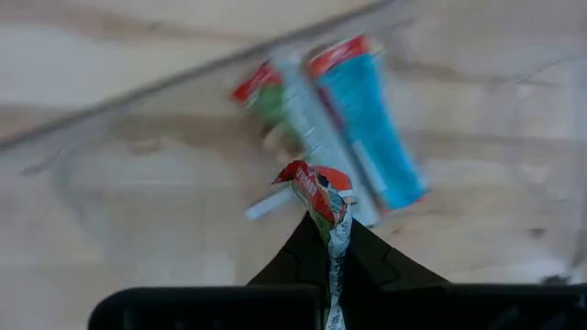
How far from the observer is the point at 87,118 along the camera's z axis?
0.540ft

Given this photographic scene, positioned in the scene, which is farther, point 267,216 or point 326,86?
point 267,216

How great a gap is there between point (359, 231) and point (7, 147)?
19.0cm

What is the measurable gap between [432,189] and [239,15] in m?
0.207

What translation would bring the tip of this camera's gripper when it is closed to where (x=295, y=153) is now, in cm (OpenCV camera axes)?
(-1.0, -2.9, 8.7)

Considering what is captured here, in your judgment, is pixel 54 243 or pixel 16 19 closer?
pixel 16 19

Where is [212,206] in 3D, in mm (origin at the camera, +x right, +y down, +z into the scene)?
(-57, 26, 203)

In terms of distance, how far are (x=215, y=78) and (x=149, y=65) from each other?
3.6 cm

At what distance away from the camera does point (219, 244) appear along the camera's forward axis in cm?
21.5

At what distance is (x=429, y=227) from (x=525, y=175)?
0.116 meters

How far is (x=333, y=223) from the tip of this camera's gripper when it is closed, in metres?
0.029

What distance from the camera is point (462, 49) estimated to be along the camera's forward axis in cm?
22.4

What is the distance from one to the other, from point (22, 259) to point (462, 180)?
1.093ft

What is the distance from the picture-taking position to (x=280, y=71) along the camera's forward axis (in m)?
0.183

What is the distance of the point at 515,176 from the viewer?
28.9 cm

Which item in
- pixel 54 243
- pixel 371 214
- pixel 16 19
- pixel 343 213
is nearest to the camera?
pixel 343 213

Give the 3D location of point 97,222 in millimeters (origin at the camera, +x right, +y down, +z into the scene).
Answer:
(-124, 34, 184)

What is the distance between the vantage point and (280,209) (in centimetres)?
22.0

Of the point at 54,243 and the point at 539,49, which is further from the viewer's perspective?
the point at 539,49

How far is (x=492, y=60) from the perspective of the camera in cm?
23.5

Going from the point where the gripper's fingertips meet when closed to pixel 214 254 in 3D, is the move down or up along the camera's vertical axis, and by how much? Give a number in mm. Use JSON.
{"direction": "down", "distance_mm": 44}

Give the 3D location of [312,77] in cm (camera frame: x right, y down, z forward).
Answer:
(1.0, -5.6, 18.4)

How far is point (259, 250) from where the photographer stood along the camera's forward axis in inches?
8.92

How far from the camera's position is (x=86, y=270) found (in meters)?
0.192

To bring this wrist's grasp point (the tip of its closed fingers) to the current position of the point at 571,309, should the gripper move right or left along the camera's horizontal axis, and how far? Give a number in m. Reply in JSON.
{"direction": "right", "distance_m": 0.023}

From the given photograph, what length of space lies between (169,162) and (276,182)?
72mm

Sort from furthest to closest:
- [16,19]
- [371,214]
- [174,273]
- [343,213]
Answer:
[371,214] → [174,273] → [16,19] → [343,213]
